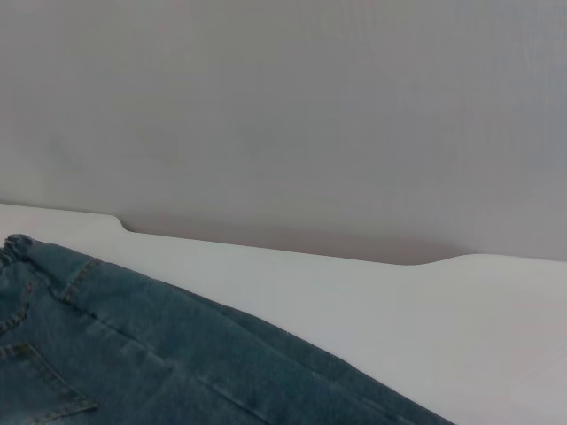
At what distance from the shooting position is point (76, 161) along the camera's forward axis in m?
0.560

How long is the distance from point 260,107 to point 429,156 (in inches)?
5.13

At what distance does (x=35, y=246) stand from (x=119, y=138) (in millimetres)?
138

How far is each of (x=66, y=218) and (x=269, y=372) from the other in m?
0.389

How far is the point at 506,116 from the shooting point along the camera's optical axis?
32.9 cm

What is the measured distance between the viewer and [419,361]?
0.329 m

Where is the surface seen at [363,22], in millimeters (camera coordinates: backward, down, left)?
(-330, -117, -45)

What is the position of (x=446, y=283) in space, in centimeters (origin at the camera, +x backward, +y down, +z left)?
(-38.1, 5.0, -11.1)

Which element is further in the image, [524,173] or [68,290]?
[68,290]

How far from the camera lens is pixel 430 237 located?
0.411m

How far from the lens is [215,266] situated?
0.472 meters

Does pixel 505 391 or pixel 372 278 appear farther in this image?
pixel 372 278

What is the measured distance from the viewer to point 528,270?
37.3 cm

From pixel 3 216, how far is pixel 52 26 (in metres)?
0.322

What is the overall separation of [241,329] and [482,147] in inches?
8.09

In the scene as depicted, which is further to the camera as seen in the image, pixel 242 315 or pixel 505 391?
pixel 242 315

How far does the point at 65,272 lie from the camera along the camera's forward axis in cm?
48.4

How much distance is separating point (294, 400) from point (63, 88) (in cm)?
35.4

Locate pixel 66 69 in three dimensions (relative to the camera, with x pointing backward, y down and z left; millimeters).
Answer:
(-478, -128, 197)

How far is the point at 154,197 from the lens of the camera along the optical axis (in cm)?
53.7

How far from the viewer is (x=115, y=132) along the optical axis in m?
0.502
